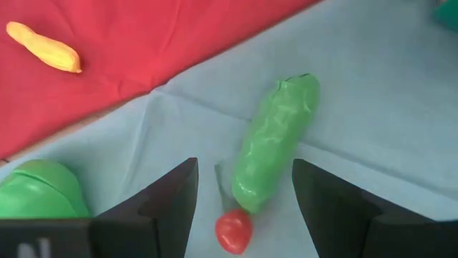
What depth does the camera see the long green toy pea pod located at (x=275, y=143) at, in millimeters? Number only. 131
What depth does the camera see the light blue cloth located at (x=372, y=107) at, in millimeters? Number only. 146
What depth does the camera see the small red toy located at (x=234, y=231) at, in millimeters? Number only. 139
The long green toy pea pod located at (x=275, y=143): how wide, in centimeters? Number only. 3.1
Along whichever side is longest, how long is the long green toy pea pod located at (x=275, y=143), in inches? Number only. 3.5
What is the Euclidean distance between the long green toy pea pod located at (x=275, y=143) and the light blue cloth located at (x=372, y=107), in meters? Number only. 0.069
